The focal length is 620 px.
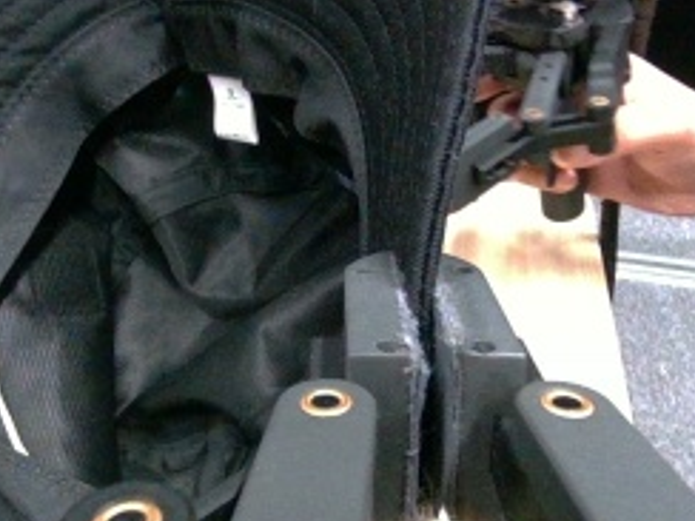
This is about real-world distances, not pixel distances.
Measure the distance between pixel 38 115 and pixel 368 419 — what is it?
0.759 feet

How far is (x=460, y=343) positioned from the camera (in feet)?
0.26

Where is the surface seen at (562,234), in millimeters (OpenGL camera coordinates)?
(131, 15, -375)

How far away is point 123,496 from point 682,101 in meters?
0.30

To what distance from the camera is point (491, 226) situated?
1.251 ft

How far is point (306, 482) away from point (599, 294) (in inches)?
12.31

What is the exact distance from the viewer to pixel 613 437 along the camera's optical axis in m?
0.06

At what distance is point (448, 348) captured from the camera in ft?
0.26

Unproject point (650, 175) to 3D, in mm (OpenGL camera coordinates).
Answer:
(149, 42, -301)

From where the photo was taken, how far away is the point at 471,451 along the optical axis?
3.09 inches

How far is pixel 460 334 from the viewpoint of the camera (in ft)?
0.27

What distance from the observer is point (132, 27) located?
0.810 ft

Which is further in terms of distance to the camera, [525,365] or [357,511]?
[525,365]

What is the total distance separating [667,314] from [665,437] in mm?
302

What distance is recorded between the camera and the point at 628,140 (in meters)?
0.27

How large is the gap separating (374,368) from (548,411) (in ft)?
0.07

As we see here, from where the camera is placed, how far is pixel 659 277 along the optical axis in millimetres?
1291

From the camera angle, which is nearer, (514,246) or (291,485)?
(291,485)

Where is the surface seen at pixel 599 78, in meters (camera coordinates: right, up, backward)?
(0.098, 0.071, -0.238)

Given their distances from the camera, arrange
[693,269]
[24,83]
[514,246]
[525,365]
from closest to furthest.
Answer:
[525,365] < [24,83] < [514,246] < [693,269]

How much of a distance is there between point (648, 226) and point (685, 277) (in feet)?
0.59

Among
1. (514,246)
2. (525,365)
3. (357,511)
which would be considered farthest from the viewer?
(514,246)

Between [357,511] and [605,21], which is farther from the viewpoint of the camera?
[605,21]
